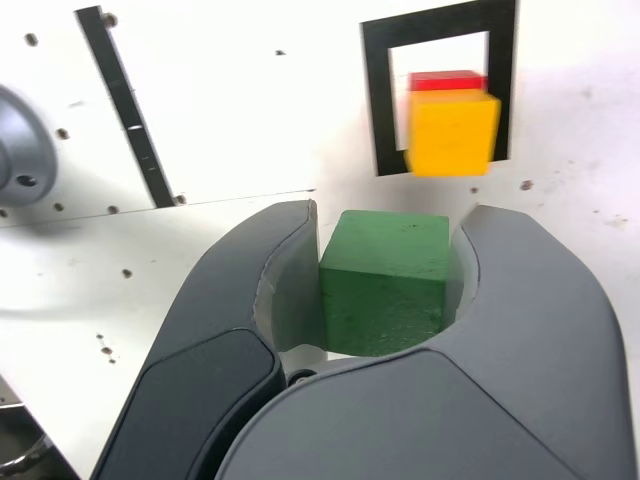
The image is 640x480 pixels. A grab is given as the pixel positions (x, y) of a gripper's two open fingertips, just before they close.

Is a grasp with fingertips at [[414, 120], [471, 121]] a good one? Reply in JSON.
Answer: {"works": false, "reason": "too_narrow"}

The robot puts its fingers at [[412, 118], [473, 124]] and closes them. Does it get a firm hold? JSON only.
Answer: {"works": false, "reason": "too_narrow"}

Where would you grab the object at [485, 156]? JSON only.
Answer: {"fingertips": [[388, 119], [498, 122]]}

